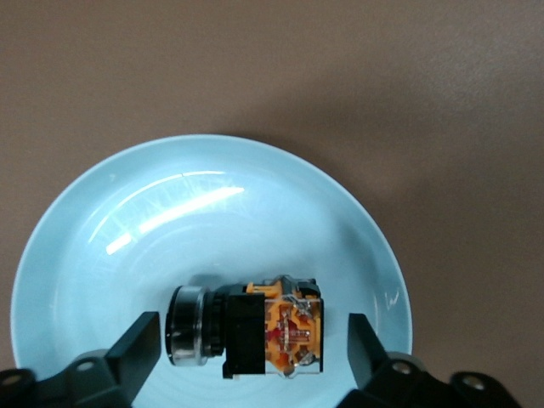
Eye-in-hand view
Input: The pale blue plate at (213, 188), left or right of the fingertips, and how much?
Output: 1.8 cm left
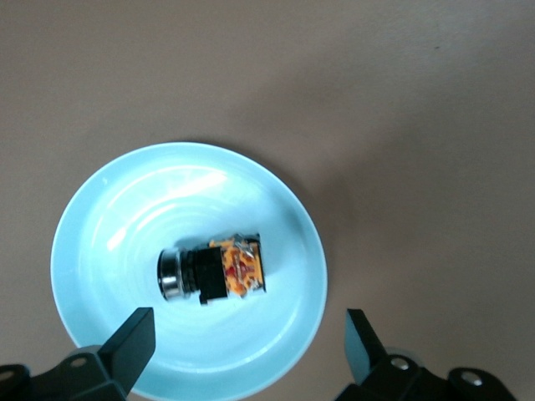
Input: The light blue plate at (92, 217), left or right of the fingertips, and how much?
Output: 11.0 cm left
